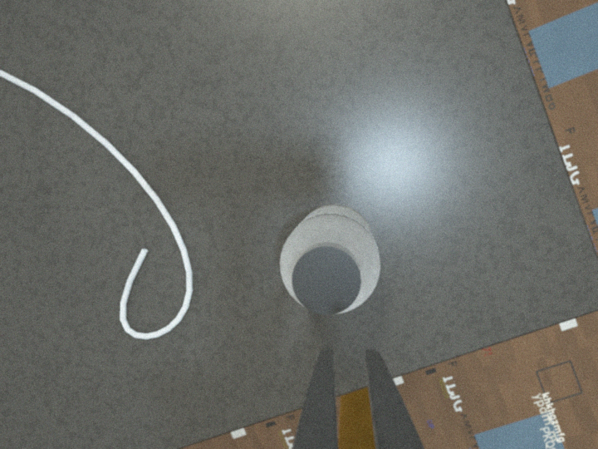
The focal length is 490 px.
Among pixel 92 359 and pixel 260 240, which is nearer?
pixel 260 240

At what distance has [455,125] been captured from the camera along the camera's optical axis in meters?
0.306

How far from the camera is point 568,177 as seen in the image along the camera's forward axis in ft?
0.995

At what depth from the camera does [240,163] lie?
1.060ft

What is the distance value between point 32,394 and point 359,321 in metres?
0.243

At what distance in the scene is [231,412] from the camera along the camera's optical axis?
344 millimetres

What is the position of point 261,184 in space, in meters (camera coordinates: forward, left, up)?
(0.323, 0.025, 0.026)

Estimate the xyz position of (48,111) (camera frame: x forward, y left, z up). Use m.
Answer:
(0.333, 0.169, 0.077)

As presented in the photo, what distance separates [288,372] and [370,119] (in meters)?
0.177

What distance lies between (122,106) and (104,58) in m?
0.033

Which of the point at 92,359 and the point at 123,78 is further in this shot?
the point at 92,359

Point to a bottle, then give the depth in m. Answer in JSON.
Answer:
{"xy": [330, 260], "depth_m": 0.211}

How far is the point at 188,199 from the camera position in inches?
12.98

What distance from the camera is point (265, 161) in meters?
0.321

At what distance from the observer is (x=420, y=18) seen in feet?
0.989

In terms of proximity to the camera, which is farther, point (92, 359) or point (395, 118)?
point (92, 359)

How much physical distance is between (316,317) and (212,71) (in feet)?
0.575

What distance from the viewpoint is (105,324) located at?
0.346m
